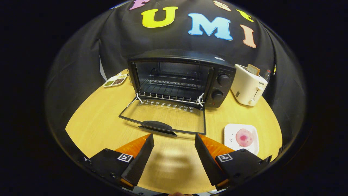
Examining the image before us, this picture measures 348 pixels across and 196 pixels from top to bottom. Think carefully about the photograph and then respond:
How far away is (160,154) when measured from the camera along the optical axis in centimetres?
18.3

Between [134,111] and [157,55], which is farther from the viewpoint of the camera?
[134,111]

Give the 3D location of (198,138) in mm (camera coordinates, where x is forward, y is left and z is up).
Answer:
(126, -34, -66)

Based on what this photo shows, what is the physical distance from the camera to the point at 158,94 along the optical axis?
30.3 centimetres

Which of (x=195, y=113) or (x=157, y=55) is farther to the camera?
(x=195, y=113)

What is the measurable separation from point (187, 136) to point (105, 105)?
36.9cm

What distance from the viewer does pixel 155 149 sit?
193mm

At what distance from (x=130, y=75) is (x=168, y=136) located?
248mm

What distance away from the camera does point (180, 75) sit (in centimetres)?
44.6

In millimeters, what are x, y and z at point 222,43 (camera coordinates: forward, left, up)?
(475, -355, 512)

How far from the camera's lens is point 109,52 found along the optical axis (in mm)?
513

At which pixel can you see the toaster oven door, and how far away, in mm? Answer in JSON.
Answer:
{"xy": [165, 116], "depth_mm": 295}

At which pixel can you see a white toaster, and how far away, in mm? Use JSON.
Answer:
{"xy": [245, 87], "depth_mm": 299}

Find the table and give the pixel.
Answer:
(90,128)

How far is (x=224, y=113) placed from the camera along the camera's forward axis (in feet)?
1.033

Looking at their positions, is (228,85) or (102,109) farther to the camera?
(102,109)

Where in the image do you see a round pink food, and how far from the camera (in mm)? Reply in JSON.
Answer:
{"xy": [244, 137], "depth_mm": 214}

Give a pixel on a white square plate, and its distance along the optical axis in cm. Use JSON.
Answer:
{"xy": [231, 131], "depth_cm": 24.0}

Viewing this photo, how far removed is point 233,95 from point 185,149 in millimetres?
411

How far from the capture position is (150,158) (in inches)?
6.72

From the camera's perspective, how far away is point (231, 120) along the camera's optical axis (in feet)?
0.924

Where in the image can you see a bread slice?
[253, 69]

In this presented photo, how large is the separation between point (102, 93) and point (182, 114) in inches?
18.83
